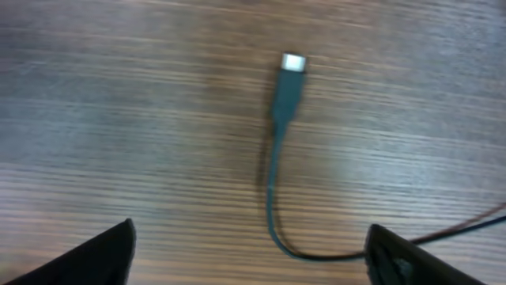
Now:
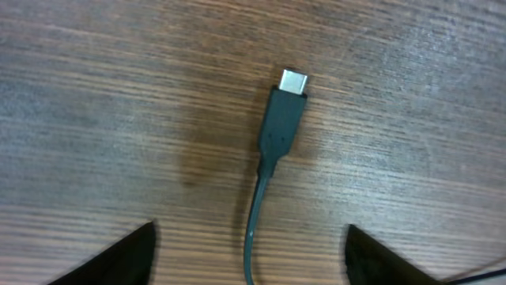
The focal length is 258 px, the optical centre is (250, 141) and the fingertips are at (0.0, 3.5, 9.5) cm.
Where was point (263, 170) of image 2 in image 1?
[276, 134]
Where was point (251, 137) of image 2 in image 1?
[266, 108]
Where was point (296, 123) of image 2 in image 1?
[299, 94]
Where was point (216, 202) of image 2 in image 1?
[242, 163]
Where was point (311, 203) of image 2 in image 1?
[319, 161]
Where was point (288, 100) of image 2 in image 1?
[291, 76]
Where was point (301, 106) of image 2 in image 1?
[301, 81]
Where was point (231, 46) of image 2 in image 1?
[246, 40]
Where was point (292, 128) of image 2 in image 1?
[296, 98]
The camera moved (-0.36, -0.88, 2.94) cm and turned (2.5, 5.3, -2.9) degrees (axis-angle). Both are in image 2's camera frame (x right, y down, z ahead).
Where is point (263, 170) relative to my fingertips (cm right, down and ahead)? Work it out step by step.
In image 1: (276, 134)
Lens distortion: small
With the camera's turn undone = (276, 134) rotated by (-2.5, -5.3, 2.9) degrees = (252, 146)
Shift in y = 146 - 170 = -24 px
Pixels from centre = 146 - 141 = 5 px
Depth = (focal length · move down - pixels from centre · move ahead) / shift = (258 · (-0.88) - 5 · 2.94) / (-24) = (-227.04 - 14.7) / (-24) = -241.74 / (-24) = 10.1 cm
Right of the camera = (x - centre x) · depth / focal length = (263 - 250) · 10.1 / 258 = 0.5 cm
Down from the camera = (y - centre y) · depth / focal length = (170 - 141) · 10.1 / 258 = 1.1 cm
From the fingertips = (right, down, depth) - fingertips = (0.5, 1.1, 10.1) - (0.0, 3.5, 9.5) = (0.5, -2.4, 0.6) cm
Between the fingers? no
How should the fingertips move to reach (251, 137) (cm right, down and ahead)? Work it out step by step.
In image 1: (266, 108)
Lens distortion: small
With the camera's turn undone = (266, 108) rotated by (-2.5, -5.3, 2.9) degrees = (243, 120)
Shift in y = 120 - 137 = -17 px
Pixels from centre = 120 - 141 = -21 px
Depth = (focal length · move down - pixels from centre · move ahead) / shift = (258 · (-0.88) - (-21) · 2.94) / (-17) = (-227.04 - (-61.74)) / (-17) = -165.3 / (-17) = 9.7 cm
Right of the camera = (x - centre x) · depth / focal length = (251 - 250) · 9.7 / 258 = 0.0 cm
Down from the camera = (y - centre y) · depth / focal length = (137 - 141) · 9.7 / 258 = -0.2 cm
From the fingertips = (right, down, depth) - fingertips = (0.0, -0.2, 9.7) - (0.0, 3.5, 9.5) = (0.0, -3.7, 0.2) cm
Between the fingers? no
